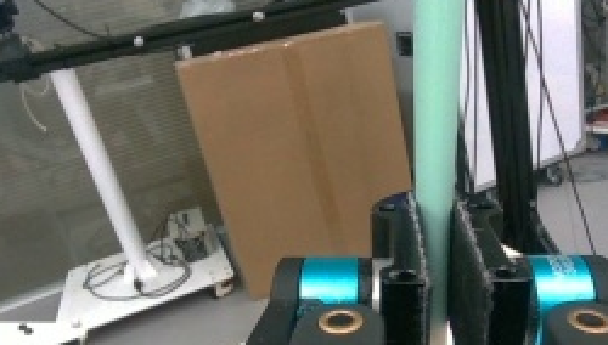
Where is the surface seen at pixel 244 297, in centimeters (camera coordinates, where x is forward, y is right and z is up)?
(208.3, -22.6, -49.2)

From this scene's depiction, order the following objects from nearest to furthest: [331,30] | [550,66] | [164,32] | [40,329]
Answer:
[40,329] → [164,32] → [331,30] → [550,66]

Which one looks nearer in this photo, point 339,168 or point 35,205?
point 339,168

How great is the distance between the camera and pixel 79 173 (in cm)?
252.8

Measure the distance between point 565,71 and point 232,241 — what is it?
1.718 meters

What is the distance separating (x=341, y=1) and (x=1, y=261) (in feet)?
6.780

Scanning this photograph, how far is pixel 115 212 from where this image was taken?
212.3 centimetres

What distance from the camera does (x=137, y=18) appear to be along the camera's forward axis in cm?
233.8

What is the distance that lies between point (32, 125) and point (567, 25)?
94.46 inches

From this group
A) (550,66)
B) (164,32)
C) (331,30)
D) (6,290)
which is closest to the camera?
(164,32)

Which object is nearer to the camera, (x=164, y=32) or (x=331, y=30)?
(x=164, y=32)

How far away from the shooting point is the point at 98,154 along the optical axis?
202.7 centimetres

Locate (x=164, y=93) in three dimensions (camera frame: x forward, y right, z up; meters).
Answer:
(2.576, -0.627, 0.356)

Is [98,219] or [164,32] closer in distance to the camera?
[164,32]

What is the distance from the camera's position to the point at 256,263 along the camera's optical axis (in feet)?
6.758

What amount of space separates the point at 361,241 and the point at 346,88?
628 mm

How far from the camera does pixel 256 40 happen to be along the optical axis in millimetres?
2038

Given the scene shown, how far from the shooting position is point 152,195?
2.653 meters

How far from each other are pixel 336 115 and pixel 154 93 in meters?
0.971

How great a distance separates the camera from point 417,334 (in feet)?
0.243

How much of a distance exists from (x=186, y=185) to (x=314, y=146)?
0.917 metres

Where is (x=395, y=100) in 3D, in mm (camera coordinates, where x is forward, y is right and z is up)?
(2106, 368, 283)

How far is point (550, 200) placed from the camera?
91.33 inches
